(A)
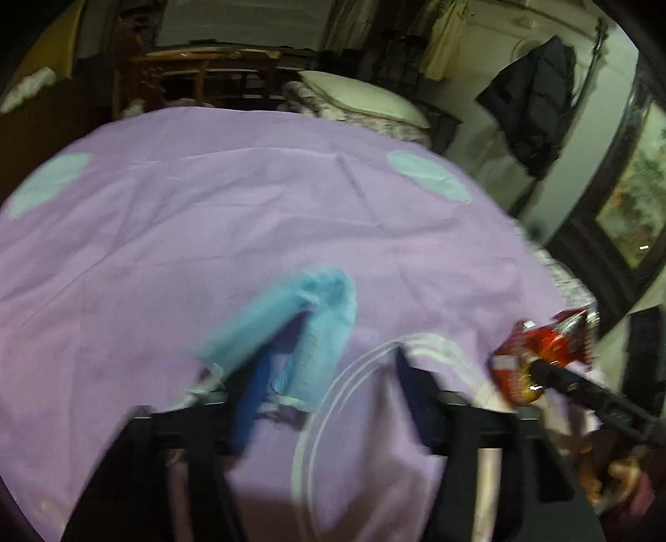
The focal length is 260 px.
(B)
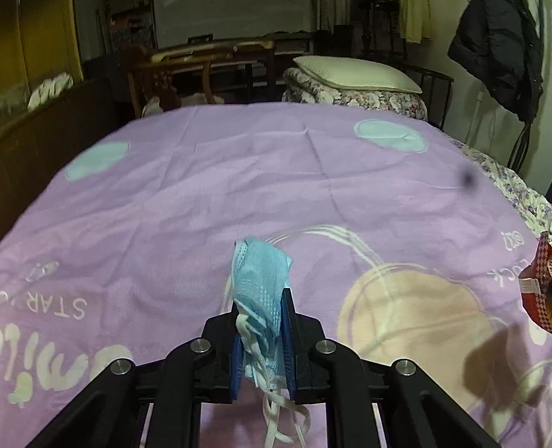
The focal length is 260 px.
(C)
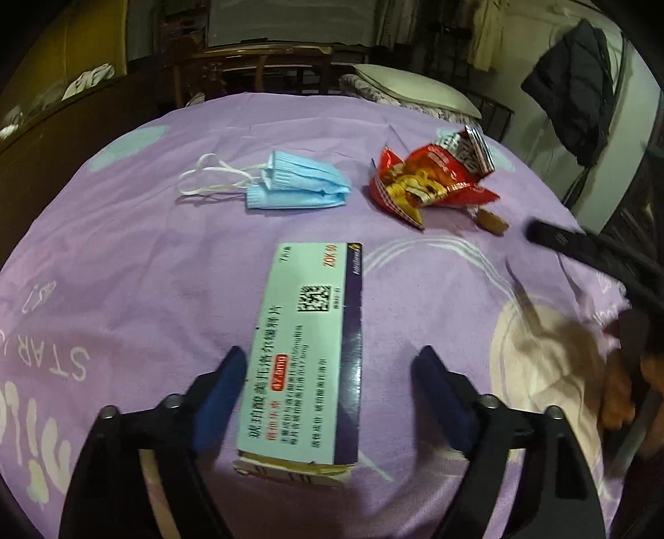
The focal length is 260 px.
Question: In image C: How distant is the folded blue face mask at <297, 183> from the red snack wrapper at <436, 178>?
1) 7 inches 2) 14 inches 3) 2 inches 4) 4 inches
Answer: 4

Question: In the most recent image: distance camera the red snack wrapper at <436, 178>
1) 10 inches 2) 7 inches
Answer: 2

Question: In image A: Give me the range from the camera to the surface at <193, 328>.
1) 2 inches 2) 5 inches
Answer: 2

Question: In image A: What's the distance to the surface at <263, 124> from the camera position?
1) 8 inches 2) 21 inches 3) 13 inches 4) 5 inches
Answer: 3

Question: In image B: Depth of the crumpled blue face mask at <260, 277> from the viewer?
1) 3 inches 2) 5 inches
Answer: 2

